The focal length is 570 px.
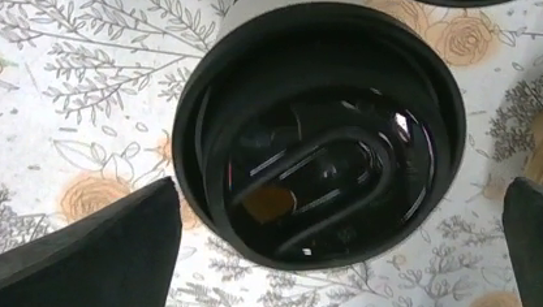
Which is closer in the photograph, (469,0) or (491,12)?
(469,0)

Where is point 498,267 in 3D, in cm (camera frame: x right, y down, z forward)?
(14.7, 7.4, 35.5)

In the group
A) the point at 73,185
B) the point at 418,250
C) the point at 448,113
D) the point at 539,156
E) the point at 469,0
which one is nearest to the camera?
the point at 469,0

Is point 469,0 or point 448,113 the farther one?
point 448,113

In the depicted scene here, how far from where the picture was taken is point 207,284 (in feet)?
1.133

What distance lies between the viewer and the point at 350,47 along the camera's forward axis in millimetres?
145

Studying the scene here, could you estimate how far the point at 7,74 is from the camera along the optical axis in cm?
27.0

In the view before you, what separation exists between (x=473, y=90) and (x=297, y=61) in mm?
174

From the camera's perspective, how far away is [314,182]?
6.41 inches

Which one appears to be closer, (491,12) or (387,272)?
(491,12)

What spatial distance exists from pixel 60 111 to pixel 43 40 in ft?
0.117

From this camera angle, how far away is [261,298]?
13.95 inches

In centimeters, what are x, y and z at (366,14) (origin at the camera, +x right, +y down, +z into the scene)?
(2.6, -3.7, 14.8)

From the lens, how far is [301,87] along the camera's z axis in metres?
0.145

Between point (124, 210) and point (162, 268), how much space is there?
2.4cm

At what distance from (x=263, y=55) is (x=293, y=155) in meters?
0.028

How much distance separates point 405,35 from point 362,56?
0.016 meters

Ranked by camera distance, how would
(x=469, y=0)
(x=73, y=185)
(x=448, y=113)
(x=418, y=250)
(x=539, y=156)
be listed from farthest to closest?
(x=418, y=250) → (x=73, y=185) → (x=539, y=156) → (x=448, y=113) → (x=469, y=0)

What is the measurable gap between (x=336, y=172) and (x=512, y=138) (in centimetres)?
18.4

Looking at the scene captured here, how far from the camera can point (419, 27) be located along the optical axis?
266 mm

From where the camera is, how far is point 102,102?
28.0 centimetres

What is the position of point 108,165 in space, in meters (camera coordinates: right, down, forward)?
(-0.081, 0.006, 0.299)

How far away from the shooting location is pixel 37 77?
272 mm
